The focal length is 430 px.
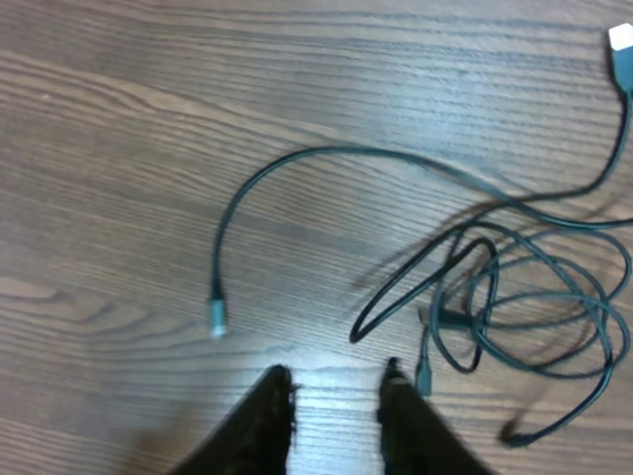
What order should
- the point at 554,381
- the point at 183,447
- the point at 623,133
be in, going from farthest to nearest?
1. the point at 183,447
2. the point at 554,381
3. the point at 623,133

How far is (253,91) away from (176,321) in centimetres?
18.0

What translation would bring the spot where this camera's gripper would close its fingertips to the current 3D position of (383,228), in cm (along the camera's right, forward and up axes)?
(4.4, 21.5, 4.0)

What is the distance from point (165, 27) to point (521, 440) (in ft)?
1.346

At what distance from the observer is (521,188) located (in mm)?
298

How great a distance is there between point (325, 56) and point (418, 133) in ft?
0.271

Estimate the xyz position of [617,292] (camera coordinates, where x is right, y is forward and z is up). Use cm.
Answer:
(22.8, 30.9, -4.1)

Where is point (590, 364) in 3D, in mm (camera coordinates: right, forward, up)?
(216, 323, -100)

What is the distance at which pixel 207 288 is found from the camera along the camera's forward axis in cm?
32.7

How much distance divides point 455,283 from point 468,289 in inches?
0.44

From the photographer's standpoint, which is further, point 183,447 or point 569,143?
point 183,447

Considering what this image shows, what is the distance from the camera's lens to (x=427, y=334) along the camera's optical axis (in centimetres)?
32.5

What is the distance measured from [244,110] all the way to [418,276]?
0.172 meters

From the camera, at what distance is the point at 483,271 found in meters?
0.311

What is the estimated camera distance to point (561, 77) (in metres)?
0.281

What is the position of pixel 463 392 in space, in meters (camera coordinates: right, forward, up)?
(0.117, 0.334, -0.123)

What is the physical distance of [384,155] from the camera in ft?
0.981

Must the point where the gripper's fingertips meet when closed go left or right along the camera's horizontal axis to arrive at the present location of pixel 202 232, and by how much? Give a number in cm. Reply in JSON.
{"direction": "left", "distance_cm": 8.7}

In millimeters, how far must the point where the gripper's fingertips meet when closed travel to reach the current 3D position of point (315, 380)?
256

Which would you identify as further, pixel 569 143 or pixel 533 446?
pixel 533 446

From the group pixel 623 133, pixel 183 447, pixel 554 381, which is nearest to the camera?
pixel 623 133

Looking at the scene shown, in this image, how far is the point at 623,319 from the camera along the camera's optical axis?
0.313 m

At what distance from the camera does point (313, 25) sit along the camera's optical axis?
0.285m

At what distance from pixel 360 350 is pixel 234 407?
4.43 inches

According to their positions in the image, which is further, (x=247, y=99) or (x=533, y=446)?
(x=533, y=446)

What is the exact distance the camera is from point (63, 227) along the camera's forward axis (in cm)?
32.3

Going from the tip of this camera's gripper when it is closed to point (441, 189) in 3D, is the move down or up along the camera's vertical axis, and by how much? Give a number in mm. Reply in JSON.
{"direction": "up", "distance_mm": 68}
